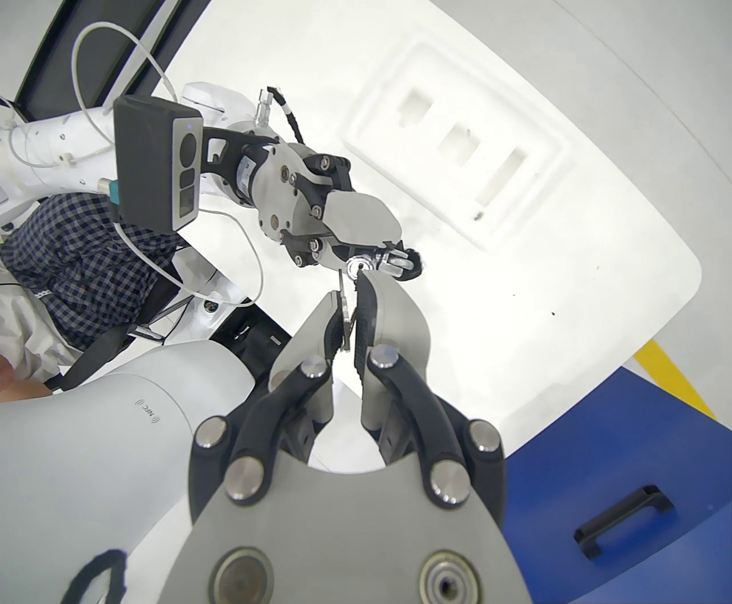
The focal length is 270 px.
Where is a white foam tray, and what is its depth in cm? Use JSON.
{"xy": [563, 148], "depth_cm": 39.8}
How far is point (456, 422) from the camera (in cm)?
7.5
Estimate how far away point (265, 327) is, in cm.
93.0
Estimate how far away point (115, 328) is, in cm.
62.7
